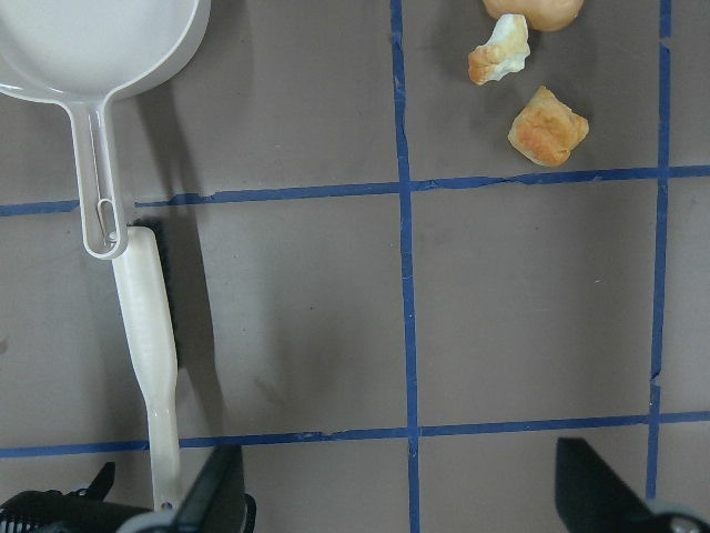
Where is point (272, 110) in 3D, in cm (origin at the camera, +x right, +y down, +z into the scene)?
(-7.6, -14.0, 46.5)

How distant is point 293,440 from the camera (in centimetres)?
51.0

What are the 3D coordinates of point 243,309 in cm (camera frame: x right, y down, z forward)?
(-10.8, 4.1, 49.1)

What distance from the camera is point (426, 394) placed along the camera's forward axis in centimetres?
50.3

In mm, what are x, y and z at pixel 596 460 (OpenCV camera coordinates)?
(60, 49, 130)

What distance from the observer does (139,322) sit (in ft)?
1.44

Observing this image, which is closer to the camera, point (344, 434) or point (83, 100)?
point (83, 100)

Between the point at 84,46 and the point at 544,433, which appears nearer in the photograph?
the point at 84,46

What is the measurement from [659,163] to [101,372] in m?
0.56

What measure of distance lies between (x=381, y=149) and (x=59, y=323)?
0.35 metres

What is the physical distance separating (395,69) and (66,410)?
454 millimetres

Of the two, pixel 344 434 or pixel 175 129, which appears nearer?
pixel 175 129

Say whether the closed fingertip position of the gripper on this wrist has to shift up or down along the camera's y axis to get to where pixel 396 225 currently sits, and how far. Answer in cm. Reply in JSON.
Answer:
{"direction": "up", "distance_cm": 9.5}

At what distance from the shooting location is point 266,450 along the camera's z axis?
51.2cm

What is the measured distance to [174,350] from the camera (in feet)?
1.48

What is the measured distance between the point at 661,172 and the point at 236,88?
1.290 feet

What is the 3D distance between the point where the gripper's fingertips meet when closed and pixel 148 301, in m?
0.34

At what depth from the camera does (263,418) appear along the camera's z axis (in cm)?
50.7

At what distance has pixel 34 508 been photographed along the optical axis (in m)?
0.27

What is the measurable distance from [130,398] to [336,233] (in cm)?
25.9

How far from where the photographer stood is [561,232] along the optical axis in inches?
18.86

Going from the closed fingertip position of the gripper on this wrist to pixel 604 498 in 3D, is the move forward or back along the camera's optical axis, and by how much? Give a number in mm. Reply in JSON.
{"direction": "back", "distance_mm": 44}

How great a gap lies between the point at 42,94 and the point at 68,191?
0.09m

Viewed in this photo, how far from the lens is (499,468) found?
514 millimetres

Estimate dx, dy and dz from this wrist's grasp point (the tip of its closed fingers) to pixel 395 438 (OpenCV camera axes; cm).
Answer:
(2.6, 11.1, 34.9)
